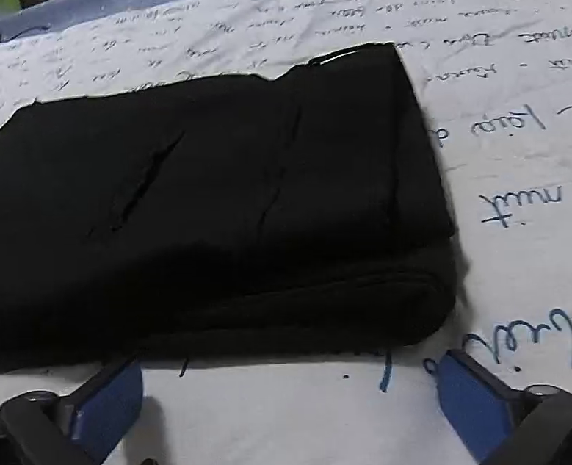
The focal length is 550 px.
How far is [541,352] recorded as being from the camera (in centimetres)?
14.2

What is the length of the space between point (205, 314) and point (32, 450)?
10.1 cm

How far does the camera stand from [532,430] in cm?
7.7

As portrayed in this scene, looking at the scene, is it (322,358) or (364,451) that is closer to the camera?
(364,451)

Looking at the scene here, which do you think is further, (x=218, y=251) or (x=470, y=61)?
(x=470, y=61)

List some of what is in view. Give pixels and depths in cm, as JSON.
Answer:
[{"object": "pants", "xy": [189, 215], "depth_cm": 19.6}]

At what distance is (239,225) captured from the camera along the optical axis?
0.178 m

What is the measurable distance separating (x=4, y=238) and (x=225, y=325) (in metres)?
0.119

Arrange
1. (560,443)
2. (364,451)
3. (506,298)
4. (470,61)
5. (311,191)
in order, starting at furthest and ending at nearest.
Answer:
(470,61), (311,191), (506,298), (364,451), (560,443)

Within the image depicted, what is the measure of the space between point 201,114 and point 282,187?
8.9 cm

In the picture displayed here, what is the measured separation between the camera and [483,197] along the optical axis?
20.8 cm

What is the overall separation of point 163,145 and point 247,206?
0.083 metres

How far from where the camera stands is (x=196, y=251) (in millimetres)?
171

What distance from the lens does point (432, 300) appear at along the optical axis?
0.156 m

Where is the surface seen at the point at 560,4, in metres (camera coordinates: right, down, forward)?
(0.231, -0.194, 0.397)

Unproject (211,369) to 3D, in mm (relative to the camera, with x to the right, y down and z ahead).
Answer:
(-24, 43, 168)

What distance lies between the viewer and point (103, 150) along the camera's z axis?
26.9cm

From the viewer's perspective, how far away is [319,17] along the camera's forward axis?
1.565ft
